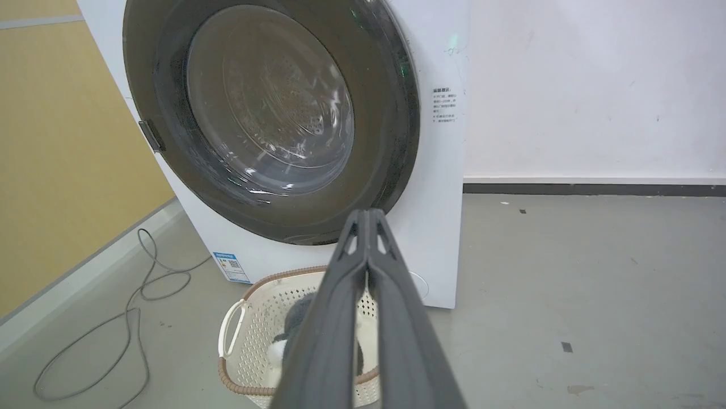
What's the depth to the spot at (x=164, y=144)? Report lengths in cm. 50.4 cm
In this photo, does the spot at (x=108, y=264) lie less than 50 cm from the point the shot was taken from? No
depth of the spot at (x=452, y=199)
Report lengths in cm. 45.3 cm
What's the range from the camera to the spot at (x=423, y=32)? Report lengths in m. 0.333 m
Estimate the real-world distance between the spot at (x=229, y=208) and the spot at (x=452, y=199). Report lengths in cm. 42.7 cm
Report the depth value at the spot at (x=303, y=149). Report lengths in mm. 524 mm
